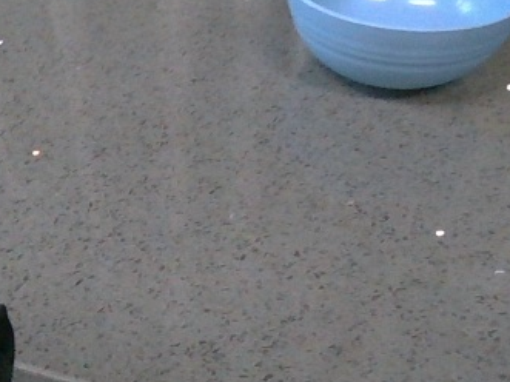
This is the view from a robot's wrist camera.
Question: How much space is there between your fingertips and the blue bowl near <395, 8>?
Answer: The blue bowl near <395, 8> sits 0.357 metres from the gripper's fingertips.

